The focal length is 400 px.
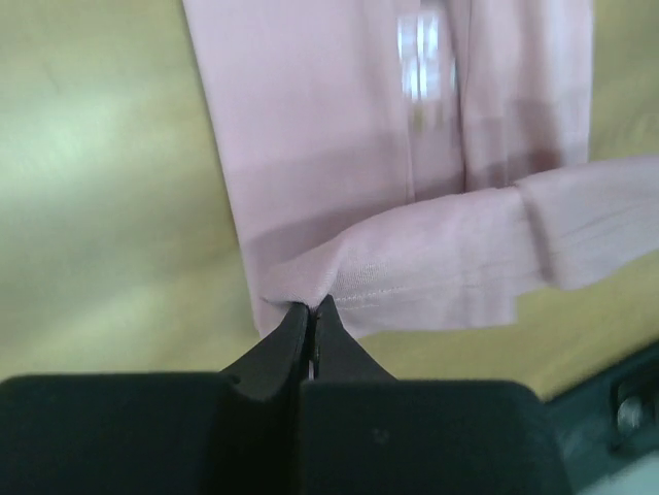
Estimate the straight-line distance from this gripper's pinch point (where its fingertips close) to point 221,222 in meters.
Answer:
0.096

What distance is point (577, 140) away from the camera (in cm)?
26.1

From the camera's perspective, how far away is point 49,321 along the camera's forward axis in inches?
8.24

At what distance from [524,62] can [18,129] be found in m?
0.271

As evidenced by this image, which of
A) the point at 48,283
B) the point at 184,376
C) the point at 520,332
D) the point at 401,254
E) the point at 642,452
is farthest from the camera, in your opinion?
the point at 642,452

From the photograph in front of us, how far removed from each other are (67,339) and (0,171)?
90mm

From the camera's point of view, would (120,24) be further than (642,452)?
No

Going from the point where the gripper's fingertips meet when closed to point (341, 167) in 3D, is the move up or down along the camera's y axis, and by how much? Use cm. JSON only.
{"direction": "up", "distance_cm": 6.7}

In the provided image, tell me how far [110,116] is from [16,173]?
5.1cm

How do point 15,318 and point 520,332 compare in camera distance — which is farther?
point 520,332

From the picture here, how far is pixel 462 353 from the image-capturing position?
29.8cm

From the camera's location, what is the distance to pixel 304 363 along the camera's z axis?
0.085 metres

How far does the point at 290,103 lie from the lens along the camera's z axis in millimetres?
214

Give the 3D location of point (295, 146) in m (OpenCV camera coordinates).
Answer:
(-0.020, -0.058, 0.220)

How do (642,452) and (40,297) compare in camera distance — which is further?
(642,452)

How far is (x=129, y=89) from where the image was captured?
191 millimetres

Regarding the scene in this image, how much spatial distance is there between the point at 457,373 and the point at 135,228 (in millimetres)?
241

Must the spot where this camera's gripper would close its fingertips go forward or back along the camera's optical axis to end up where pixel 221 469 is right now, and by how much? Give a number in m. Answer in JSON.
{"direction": "back", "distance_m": 0.110}

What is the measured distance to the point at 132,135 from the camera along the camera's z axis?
197 mm

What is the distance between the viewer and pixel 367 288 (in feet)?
0.529

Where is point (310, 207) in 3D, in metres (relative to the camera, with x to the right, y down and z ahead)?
(-0.012, -0.026, 0.232)

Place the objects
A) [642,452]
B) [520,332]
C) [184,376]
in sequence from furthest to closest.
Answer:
[642,452], [520,332], [184,376]

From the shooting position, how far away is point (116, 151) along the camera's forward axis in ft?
0.645

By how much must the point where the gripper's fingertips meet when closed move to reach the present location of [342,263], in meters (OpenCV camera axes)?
(0.010, -0.015, 0.004)

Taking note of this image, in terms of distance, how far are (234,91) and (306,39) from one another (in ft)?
0.151

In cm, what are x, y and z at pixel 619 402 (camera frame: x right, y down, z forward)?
(25.9, 13.5, 35.9)

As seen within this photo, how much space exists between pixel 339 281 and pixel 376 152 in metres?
0.108
